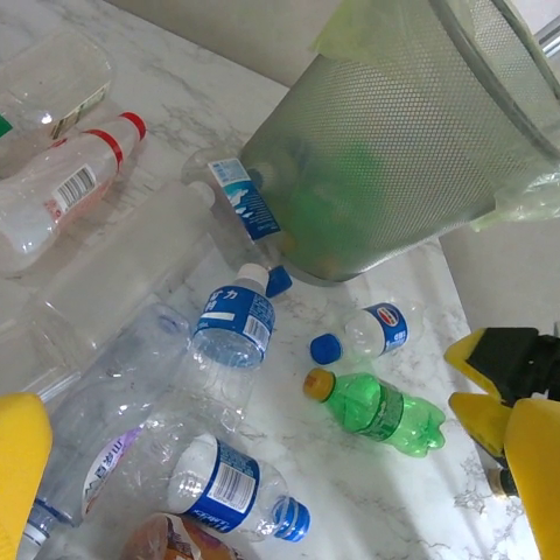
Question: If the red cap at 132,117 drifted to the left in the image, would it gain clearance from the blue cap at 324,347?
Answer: yes

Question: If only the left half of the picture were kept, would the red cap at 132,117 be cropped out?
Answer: no

